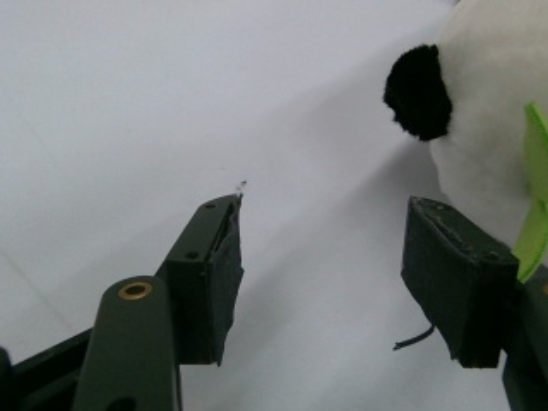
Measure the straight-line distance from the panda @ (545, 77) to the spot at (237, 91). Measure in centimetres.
13.9 centimetres
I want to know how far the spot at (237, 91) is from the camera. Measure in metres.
0.198 metres
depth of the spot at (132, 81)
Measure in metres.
0.189 metres
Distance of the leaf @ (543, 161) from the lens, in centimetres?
10.2 centimetres
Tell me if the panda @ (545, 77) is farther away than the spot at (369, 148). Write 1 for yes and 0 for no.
0
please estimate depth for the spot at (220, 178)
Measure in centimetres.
16.3 centimetres
